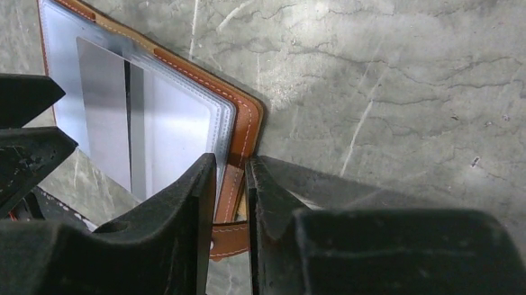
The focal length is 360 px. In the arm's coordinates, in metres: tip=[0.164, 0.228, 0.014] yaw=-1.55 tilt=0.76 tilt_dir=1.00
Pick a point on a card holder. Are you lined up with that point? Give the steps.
Card holder: at (236, 113)
Spot straight below the gripper: (237, 157)
Gap right in the picture ≈ -0.001 m
Gap up in the picture ≈ 0.021 m
Picture right, in the arm's axes = (cos(yaw), sin(yaw)) = (cos(-1.55), sin(-1.55)) = (0.021, -1.000)
Picture up, in the arm's axes = (-sin(yaw), cos(yaw)) = (1.000, 0.021)
Move = gap right · picture right + gap up · picture up = -0.001 · (0.021, -1.000) + 0.021 · (1.000, 0.021) = (0.021, 0.001) m
Goal = tip + move = (0.164, 0.228) + (0.021, 0.001) = (0.185, 0.229) m
Length of the move = √(0.021² + 0.001²) = 0.021 m
Lined up (within 0.02 m)? 0.021 ≥ 0.02, so no
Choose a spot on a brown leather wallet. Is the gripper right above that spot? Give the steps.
Brown leather wallet: at (231, 233)
Spot straight below the gripper: (237, 157)
Gap right in the picture ≈ -0.001 m
Gap up in the picture ≈ -0.042 m
Picture right, in the arm's axes = (cos(yaw), sin(yaw)) = (cos(-1.55), sin(-1.55)) = (0.021, -1.000)
Picture up, in the arm's axes = (-sin(yaw), cos(yaw)) = (1.000, 0.021)
Move = gap right · picture right + gap up · picture up = -0.001 · (0.021, -1.000) + (-0.042) · (1.000, 0.021) = (-0.042, 0.000) m
Goal = tip + move = (0.164, 0.228) + (-0.042, 0.000) = (0.122, 0.228) m
Length of the move = √((-0.042)² + 0.000²) = 0.042 m
Lined up (within 0.02 m)? 0.042 ≥ 0.02, so no
